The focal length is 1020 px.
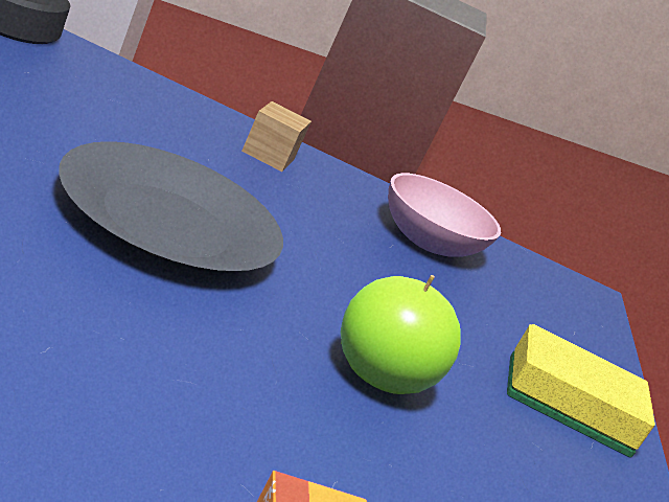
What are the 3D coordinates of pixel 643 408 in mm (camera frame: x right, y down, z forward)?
(197, 101, 659)

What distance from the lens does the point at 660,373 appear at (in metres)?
2.509

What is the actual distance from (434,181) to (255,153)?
0.153m

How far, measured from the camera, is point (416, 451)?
56.2 cm

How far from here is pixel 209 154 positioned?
2.608ft

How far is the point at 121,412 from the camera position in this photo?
1.583 feet

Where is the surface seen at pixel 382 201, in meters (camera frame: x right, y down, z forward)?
(0.040, -0.042, 0.865)

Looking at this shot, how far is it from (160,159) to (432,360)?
0.846ft

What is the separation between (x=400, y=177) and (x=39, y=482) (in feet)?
1.567

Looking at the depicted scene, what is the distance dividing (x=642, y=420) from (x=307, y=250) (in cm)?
24.9

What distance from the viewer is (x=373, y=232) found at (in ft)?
2.622

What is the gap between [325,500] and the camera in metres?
0.425

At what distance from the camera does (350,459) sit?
529 mm

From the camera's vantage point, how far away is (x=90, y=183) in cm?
64.6

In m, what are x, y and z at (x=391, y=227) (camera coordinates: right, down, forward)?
(0.046, -0.019, 0.824)

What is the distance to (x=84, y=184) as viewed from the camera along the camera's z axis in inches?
25.10
